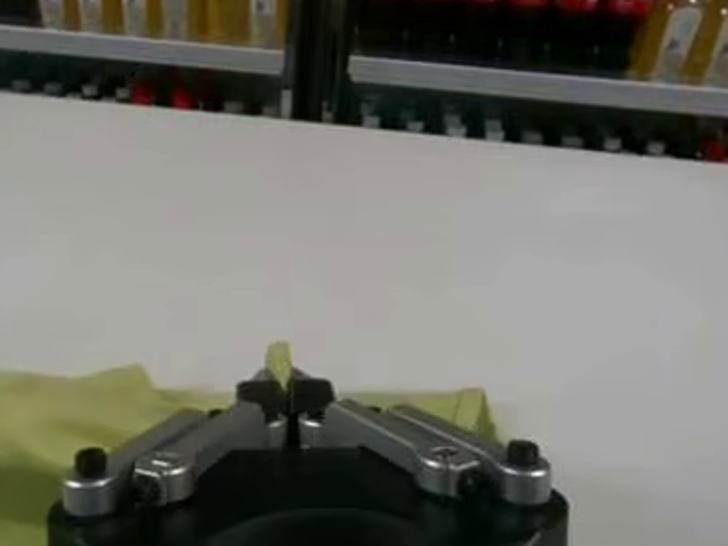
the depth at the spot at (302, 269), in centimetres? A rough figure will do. about 40 centimetres
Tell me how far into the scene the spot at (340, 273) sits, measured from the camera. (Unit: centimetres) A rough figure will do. about 40 centimetres
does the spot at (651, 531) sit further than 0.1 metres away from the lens yes
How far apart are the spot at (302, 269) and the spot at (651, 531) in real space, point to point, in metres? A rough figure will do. about 0.22 metres
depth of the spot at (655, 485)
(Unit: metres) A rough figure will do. about 0.30 metres
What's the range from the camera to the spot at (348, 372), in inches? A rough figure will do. about 13 inches
